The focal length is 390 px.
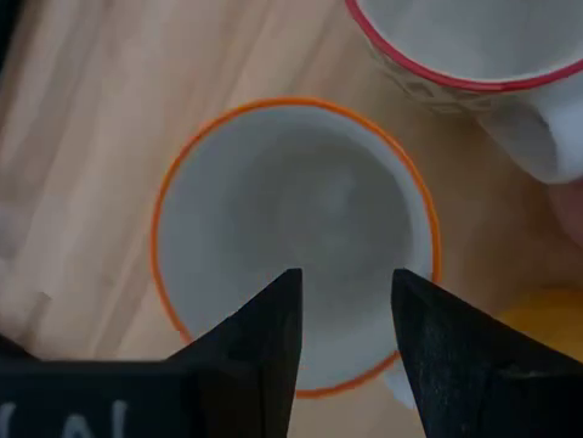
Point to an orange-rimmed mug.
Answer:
(293, 231)

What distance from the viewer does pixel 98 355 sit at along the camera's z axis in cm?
31.8

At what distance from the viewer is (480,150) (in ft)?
0.676

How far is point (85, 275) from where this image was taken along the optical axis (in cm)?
31.5

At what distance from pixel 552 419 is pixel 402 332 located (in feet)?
0.168

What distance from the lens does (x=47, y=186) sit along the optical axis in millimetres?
317

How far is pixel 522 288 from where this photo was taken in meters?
0.203

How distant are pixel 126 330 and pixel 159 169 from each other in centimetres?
12.6

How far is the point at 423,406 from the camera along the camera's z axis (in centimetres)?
8.4

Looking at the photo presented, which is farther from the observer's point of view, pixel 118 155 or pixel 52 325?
pixel 52 325

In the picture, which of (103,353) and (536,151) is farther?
(103,353)

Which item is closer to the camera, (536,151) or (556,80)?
(556,80)

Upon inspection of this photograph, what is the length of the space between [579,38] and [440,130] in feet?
0.414

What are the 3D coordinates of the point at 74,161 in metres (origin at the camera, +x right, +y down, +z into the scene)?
(-0.164, -0.044, 0.309)

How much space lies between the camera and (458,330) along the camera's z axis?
0.225ft

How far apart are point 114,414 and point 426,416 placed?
0.225 feet

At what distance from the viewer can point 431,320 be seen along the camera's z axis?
0.078 m

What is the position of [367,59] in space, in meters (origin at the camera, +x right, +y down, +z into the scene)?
(0.048, -0.100, 0.243)
